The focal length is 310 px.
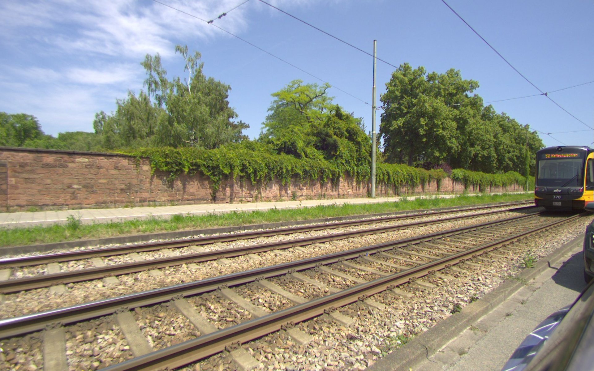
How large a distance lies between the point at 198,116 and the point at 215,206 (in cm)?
1708

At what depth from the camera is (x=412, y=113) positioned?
119 ft

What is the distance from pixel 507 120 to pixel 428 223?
61.6m

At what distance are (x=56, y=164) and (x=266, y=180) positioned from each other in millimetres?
9205

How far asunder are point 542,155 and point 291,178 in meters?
13.6

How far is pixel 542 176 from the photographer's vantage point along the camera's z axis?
16917 millimetres

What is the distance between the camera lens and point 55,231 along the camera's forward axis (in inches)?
269

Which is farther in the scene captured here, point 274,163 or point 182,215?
point 274,163

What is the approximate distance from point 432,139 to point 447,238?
31.8 m

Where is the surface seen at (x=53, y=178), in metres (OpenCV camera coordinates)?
(-8.53, -0.13, 10.94)

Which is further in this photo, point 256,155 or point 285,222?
point 256,155

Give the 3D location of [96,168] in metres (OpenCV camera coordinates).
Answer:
(-7.53, -0.50, 11.77)

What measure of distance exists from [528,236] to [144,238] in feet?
34.5

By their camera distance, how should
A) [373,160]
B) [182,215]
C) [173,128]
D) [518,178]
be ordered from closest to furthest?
1. [182,215]
2. [373,160]
3. [173,128]
4. [518,178]

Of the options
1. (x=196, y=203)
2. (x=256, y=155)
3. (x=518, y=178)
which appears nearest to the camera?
(x=196, y=203)

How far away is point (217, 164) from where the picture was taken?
1460cm

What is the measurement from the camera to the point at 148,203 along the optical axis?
12.9 meters

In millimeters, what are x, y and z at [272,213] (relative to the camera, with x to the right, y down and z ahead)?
(-725, 1067, 10869)

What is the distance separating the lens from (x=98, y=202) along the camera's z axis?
11.8 meters

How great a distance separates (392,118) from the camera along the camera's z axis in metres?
39.2

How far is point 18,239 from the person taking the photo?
6200 millimetres

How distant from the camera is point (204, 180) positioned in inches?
573

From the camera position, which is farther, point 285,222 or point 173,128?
point 173,128
